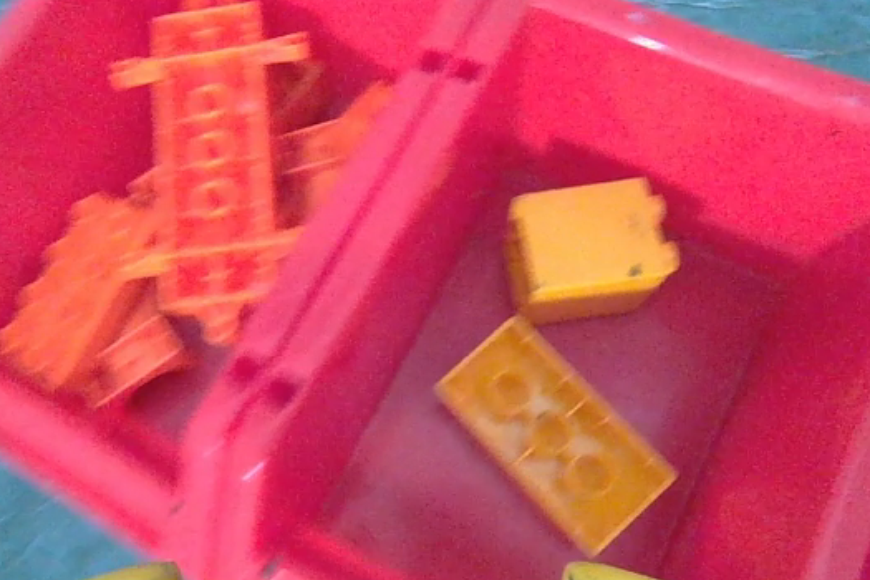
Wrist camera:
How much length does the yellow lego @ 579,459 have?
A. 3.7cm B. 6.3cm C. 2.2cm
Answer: B.
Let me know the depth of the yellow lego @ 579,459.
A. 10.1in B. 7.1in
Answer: B.
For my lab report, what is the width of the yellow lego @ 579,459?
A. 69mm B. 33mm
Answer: B.
